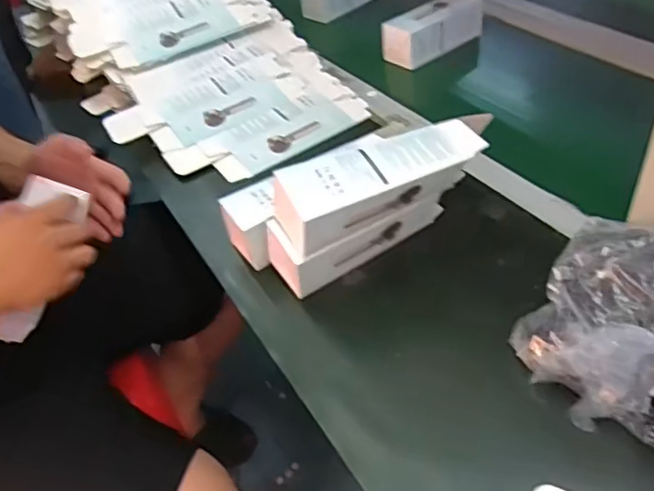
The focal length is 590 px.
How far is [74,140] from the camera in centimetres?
68.8

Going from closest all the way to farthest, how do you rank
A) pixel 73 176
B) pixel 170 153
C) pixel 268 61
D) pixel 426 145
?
pixel 426 145 → pixel 73 176 → pixel 170 153 → pixel 268 61

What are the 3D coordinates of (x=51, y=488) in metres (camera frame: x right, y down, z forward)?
(-0.280, 0.248, 0.614)

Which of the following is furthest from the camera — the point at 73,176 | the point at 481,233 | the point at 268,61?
the point at 268,61

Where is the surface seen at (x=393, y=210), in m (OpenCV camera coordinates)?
(0.060, -0.032, 0.535)

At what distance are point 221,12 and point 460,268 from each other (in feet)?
1.92

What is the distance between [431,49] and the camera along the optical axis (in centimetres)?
91.9

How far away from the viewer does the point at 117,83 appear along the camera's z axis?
2.897ft

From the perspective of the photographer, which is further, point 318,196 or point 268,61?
point 268,61

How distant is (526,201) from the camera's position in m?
0.63

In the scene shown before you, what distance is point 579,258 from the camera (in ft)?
1.56

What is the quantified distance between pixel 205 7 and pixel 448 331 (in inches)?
26.03

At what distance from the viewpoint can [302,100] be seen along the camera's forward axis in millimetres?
828

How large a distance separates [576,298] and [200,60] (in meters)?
0.66

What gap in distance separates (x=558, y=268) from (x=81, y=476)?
0.51 metres

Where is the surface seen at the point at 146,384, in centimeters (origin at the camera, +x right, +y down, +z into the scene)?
(-27.0, 20.7, 89.4)

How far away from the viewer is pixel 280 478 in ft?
4.08

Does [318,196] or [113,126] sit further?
[113,126]

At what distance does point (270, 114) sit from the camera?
31.85 inches

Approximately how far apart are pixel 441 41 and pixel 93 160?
556 mm

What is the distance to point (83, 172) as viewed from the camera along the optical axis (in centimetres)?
69.1

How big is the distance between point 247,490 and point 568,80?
1019 mm

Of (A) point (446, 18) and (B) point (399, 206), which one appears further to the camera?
(A) point (446, 18)
